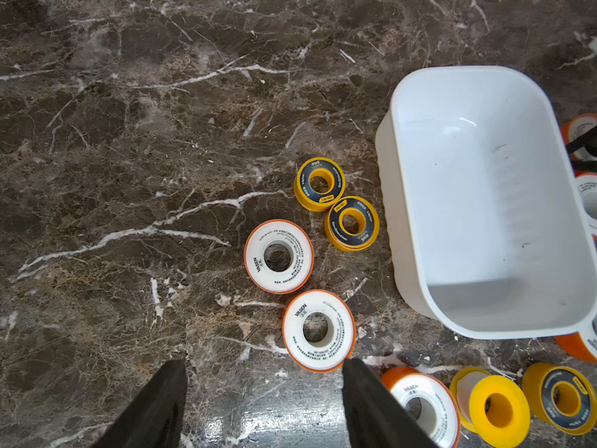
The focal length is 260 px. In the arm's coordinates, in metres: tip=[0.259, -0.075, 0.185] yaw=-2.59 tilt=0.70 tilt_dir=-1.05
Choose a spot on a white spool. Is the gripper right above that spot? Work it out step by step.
White spool: pixel (322, 355)
Where the gripper would land: (258, 319)
Error right in the image: about 0.061 m
Error up in the image: about -0.029 m
Image right, in the arm's axes = (cos(yaw), sin(yaw)) = (cos(-2.59), sin(-2.59)) = (-0.852, -0.524)
Image up, in the arm's axes = (-sin(yaw), cos(yaw)) = (0.524, -0.852)
Move = error right * image right + error up * image up = 0.061 * (-0.852, -0.524) + (-0.029) * (0.524, -0.852) = (-0.067, -0.007) m
Target = tip + move = (0.259, -0.075) + (-0.067, -0.007) = (0.192, -0.082) m
Distance to move = sqrt((-0.067)^2 + (-0.007)^2) = 0.067 m
Lined up (within 0.02 m)? 0.067 >= 0.02, so no
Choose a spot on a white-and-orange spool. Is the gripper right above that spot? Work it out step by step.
White-and-orange spool: pixel (410, 385)
Where the gripper would land: (258, 319)
Error right in the image: about 0.143 m
Error up in the image: about -0.055 m
Image right, in the arm's axes = (cos(yaw), sin(yaw)) = (cos(-2.59), sin(-2.59)) = (-0.852, -0.524)
Image up, in the arm's axes = (-sin(yaw), cos(yaw)) = (0.524, -0.852)
Move = error right * image right + error up * image up = 0.143 * (-0.852, -0.524) + (-0.055) * (0.524, -0.852) = (-0.151, -0.028) m
Target = tip + move = (0.259, -0.075) + (-0.151, -0.028) = (0.108, -0.103) m
Distance to move = sqrt((-0.151)^2 + (-0.028)^2) = 0.154 m
Lined up (within 0.02 m)? 0.154 >= 0.02, so no
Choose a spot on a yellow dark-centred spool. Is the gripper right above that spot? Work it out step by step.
Yellow dark-centred spool: pixel (322, 167)
Where the gripper would land: (258, 319)
Error right in the image: about 0.072 m
Error up in the image: about 0.154 m
Image right, in the arm's axes = (cos(yaw), sin(yaw)) = (cos(-2.59), sin(-2.59)) = (-0.852, -0.524)
Image up, in the arm's axes = (-sin(yaw), cos(yaw)) = (0.524, -0.852)
Move = error right * image right + error up * image up = 0.072 * (-0.852, -0.524) + 0.154 * (0.524, -0.852) = (0.019, -0.169) m
Target = tip + move = (0.259, -0.075) + (0.019, -0.169) = (0.278, -0.244) m
Distance to move = sqrt(0.019^2 + (-0.169)^2) = 0.170 m
Lined up (within 0.02 m)? 0.170 >= 0.02, so no
